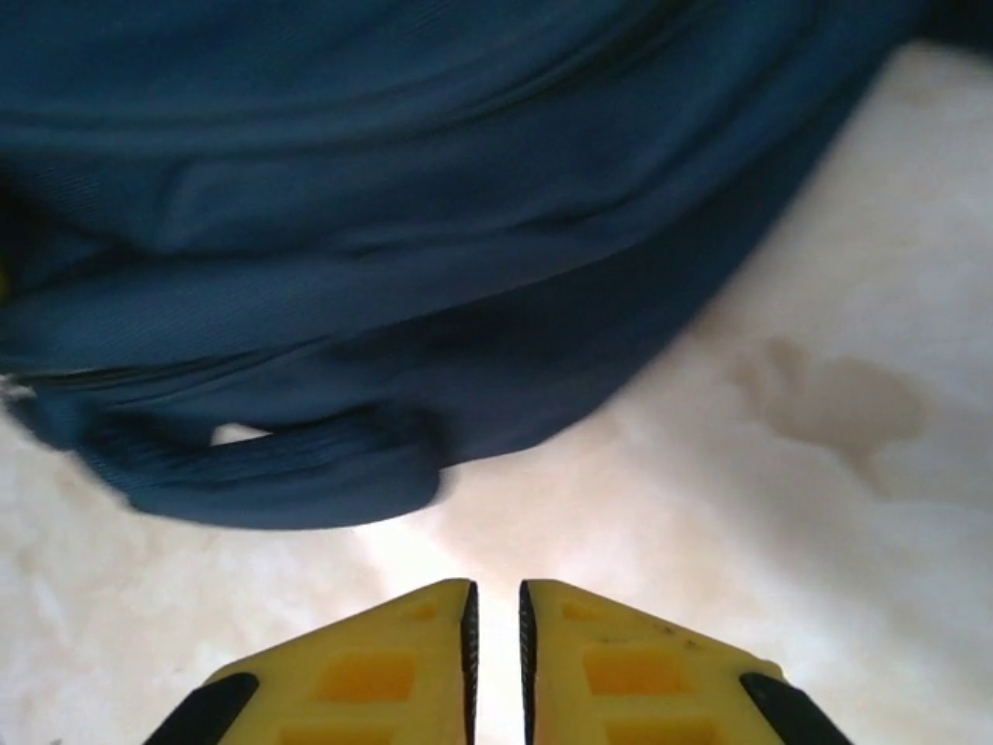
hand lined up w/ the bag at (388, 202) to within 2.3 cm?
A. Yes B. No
B
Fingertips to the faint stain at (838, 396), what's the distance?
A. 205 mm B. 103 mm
B
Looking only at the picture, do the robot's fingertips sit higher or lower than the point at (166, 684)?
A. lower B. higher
B
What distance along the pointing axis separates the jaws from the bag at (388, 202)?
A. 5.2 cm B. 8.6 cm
A
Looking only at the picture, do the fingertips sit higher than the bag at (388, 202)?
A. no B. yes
A
